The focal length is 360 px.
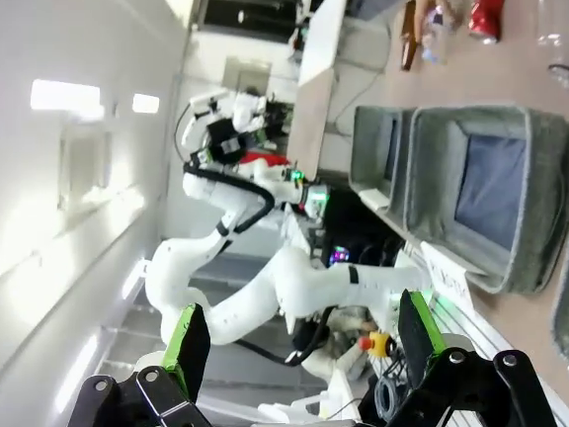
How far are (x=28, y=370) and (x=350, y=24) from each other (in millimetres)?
3097

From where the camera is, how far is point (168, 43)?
4664 mm

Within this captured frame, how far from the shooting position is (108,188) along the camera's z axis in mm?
3416

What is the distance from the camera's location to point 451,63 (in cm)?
63.6

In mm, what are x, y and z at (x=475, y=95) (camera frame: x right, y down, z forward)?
(342, -214, 558)

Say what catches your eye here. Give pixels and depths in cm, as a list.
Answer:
- red can [485,8]: 46.5 cm
- PLASTIC basket [429,196]: 59.7 cm

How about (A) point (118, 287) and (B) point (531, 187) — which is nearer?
(B) point (531, 187)

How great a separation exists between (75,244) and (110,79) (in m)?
1.609

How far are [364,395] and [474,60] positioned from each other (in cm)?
98.4

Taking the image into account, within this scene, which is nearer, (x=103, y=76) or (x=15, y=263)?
(x=15, y=263)

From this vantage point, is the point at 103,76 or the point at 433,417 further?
the point at 103,76

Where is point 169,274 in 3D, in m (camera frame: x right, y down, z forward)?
(-0.273, 0.143, 0.813)

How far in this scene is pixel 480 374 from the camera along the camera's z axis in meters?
0.089

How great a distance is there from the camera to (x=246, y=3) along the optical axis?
17.339 feet

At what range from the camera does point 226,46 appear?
5.560m

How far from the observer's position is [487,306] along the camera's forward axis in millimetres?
470

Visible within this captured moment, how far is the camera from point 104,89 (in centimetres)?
295.7

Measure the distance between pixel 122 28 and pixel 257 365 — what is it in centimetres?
394.6
